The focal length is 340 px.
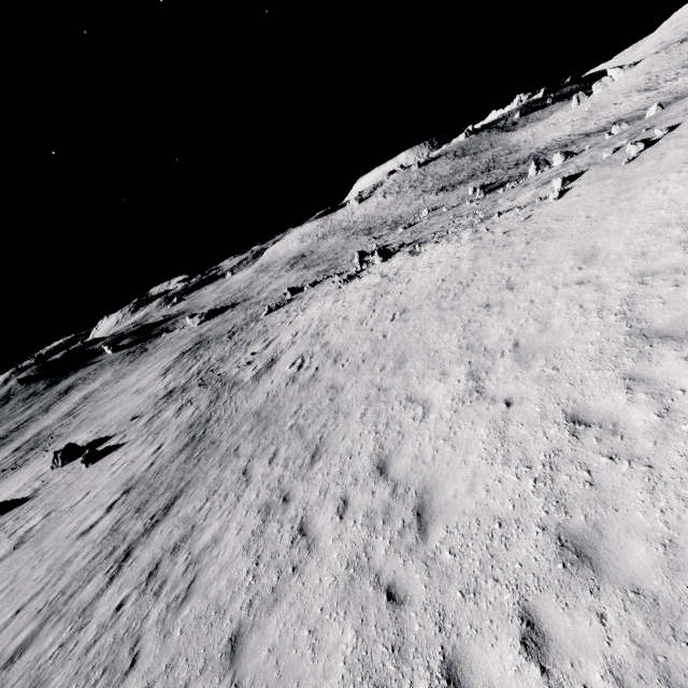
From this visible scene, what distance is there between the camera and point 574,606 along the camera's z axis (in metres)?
3.97

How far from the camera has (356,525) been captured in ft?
22.4

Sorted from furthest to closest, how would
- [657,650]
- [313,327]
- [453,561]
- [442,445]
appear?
1. [313,327]
2. [442,445]
3. [453,561]
4. [657,650]

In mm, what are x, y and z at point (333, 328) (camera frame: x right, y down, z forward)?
(-578, -883, 19484)

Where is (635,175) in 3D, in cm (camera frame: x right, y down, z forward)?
(968, -558, 1141)

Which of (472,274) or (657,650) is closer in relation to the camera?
(657,650)

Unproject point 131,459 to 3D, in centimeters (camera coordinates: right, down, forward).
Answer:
(-1114, 606, 1805)

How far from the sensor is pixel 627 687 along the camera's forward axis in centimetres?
329

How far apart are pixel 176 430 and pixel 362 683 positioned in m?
16.7

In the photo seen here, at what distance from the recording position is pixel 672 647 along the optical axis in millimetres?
3320

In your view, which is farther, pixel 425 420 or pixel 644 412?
pixel 425 420

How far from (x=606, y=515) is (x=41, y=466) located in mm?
38663

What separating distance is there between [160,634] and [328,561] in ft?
13.5

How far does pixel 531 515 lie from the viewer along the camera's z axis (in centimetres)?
506

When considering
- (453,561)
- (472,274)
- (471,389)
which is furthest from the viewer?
(472,274)

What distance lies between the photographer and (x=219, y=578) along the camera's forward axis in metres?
7.65

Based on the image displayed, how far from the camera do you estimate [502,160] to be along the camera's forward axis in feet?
243

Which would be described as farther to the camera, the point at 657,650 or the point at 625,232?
the point at 625,232

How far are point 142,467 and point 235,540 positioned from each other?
1044cm

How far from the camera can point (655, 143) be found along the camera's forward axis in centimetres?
1261

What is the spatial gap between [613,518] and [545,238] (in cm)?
1036

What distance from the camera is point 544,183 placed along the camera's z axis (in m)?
18.8

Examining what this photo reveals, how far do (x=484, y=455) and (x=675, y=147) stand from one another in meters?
12.7
